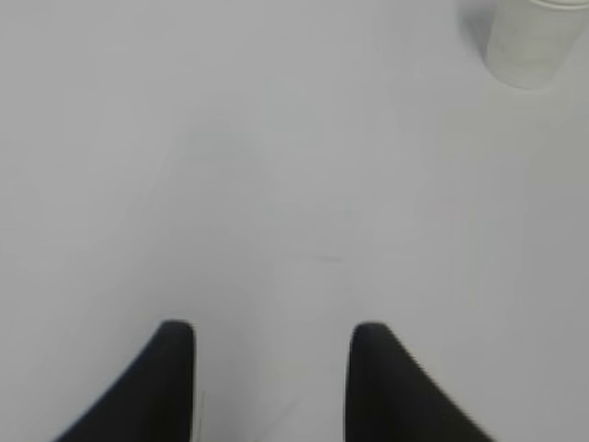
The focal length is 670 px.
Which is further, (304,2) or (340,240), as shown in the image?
(304,2)

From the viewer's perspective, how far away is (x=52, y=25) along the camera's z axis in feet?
1.757

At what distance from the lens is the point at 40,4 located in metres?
0.551

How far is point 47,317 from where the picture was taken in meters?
0.384

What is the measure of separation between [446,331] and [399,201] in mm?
92

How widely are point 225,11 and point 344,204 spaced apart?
219mm

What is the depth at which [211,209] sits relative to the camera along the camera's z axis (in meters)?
0.432

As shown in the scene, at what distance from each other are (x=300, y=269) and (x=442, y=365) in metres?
0.095

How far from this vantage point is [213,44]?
52.7 cm

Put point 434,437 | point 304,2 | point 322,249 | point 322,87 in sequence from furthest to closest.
point 304,2, point 322,87, point 322,249, point 434,437

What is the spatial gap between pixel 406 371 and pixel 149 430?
39mm

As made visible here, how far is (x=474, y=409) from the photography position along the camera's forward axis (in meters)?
0.362

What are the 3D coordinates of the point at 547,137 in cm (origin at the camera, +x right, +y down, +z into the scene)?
(17.4, -5.9, 47.6)

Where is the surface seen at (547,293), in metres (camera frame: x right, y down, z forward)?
(0.145, 0.041, 0.403)

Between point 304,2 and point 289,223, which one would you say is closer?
point 289,223

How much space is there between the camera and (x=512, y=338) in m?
0.386

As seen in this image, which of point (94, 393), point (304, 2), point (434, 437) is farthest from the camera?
point (304, 2)

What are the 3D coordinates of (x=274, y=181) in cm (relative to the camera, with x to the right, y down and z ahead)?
(-1.3, -2.6, 44.7)

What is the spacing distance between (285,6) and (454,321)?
0.305m

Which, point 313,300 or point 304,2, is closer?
point 313,300

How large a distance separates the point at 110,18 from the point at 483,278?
355mm

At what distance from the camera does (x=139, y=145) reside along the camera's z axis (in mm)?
462

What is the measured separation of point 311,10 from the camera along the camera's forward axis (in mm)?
556
